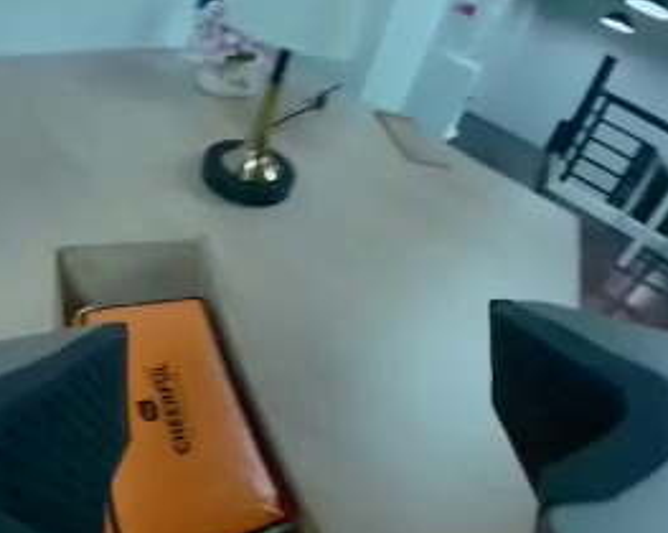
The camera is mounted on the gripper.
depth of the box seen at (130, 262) About 26.0 centimetres
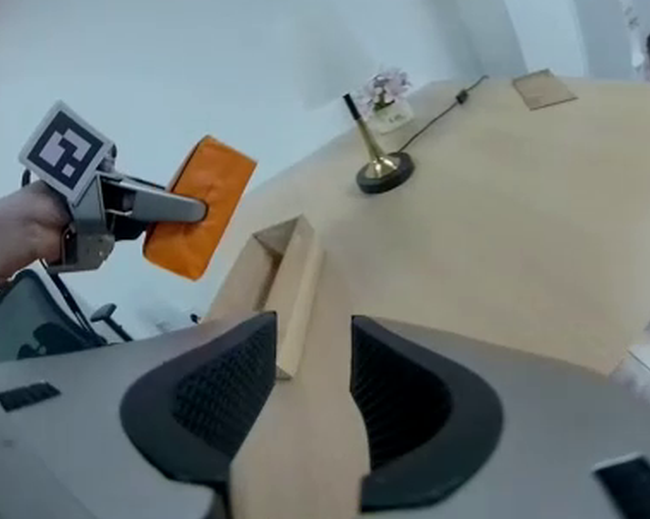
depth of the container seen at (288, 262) About 36.3 centimetres
